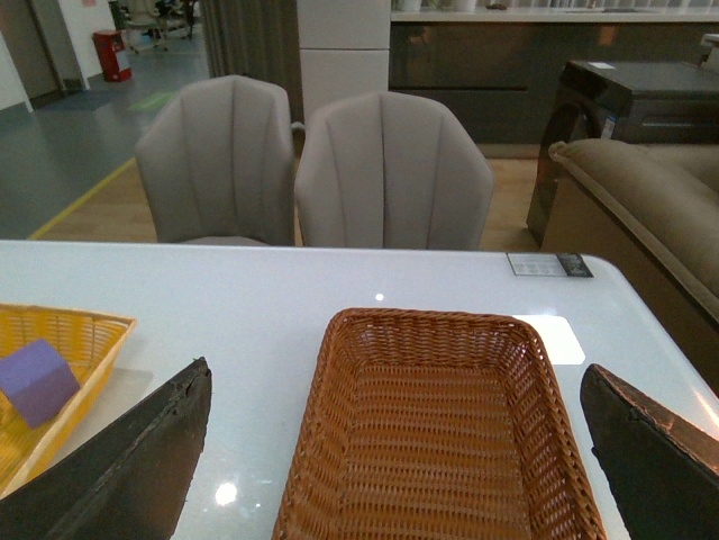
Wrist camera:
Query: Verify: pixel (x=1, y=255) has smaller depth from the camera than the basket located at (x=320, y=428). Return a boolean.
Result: False
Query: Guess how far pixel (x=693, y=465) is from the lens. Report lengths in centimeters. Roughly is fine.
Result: Approximately 7 centimeters
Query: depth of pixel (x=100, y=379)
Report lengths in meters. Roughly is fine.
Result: Approximately 0.49 meters
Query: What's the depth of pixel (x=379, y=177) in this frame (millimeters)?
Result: Approximately 1015 millimeters
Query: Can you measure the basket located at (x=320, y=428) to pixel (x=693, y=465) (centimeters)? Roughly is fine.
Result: Approximately 39 centimeters
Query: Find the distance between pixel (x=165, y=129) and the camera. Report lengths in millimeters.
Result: Approximately 1080 millimeters
